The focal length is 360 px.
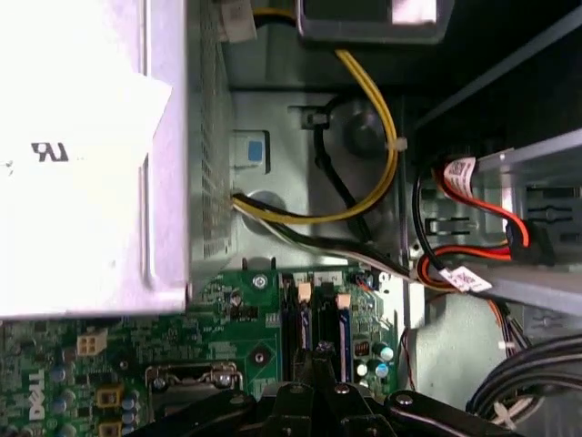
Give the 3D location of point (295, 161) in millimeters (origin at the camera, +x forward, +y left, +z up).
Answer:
(222, -3, 38)

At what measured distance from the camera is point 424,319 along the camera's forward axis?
0.22 m

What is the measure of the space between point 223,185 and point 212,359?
0.11 metres

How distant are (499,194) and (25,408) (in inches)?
11.98

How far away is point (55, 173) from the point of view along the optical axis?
6.3cm

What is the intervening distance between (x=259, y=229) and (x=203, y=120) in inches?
5.28

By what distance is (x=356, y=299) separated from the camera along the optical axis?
0.21 m

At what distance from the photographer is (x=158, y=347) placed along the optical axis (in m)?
0.20

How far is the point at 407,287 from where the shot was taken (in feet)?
0.72

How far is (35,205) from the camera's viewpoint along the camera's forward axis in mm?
63

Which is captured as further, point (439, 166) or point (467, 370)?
point (467, 370)

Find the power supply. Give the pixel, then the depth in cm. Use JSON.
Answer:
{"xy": [92, 165], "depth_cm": 6.4}

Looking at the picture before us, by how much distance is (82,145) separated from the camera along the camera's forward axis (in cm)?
6.4

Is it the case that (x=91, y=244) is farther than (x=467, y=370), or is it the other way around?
(x=467, y=370)

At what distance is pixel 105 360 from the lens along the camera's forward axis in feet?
0.65

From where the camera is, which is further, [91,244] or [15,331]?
[15,331]

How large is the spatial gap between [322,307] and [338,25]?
6.01 inches

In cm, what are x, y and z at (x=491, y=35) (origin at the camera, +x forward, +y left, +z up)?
(15.1, -8.6, 8.0)
